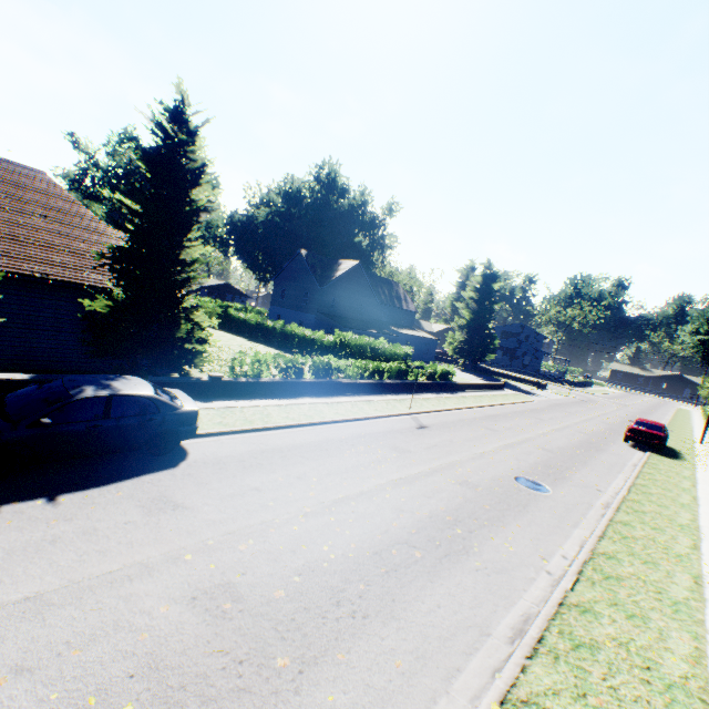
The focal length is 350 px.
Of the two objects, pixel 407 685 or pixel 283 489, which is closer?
pixel 407 685

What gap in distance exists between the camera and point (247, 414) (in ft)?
41.9

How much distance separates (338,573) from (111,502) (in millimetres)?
4455

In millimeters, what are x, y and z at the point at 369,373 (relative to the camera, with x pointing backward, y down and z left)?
(-21812, 1193, -920)

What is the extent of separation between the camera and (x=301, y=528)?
23.1 feet

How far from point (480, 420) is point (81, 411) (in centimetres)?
1828

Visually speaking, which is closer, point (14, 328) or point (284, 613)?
point (284, 613)

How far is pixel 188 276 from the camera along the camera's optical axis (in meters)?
13.8

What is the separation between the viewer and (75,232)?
1484 cm

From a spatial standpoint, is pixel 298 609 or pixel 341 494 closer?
pixel 298 609

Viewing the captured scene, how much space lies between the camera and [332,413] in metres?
15.1

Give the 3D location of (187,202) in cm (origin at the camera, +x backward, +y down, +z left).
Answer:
(-1263, -543, 594)

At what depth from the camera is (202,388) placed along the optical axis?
13.7 meters

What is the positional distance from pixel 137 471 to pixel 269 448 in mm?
3530

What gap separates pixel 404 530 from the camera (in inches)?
305

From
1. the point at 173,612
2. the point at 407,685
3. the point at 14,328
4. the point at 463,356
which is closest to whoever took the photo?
the point at 407,685

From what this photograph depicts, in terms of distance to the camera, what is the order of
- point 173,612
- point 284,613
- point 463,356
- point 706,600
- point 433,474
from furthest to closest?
point 463,356
point 433,474
point 706,600
point 284,613
point 173,612

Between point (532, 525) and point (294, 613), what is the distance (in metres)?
6.82

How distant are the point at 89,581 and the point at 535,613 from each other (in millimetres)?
7029

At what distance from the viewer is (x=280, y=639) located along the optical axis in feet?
15.3

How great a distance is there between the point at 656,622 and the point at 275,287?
47709 millimetres

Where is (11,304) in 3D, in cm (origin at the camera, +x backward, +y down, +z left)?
(-1241, -177, 1201)

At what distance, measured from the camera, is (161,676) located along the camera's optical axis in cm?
395
